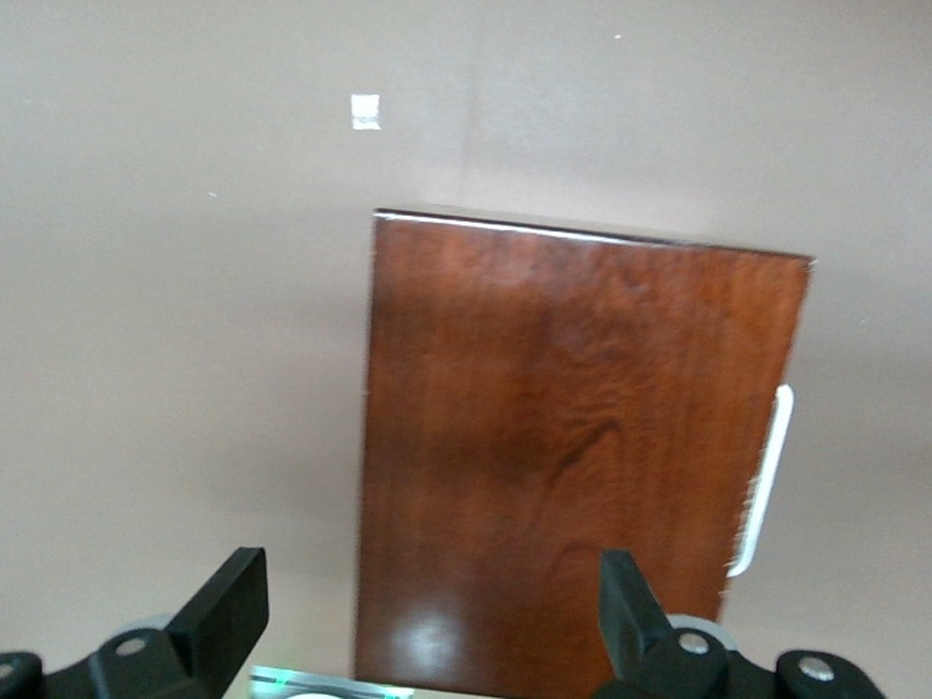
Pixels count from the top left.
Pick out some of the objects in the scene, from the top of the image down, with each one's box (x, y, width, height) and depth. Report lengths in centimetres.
- white square sticker: [351, 95, 29, 35], 50.9 cm
- brown wooden board: [355, 211, 456, 488], 35.4 cm

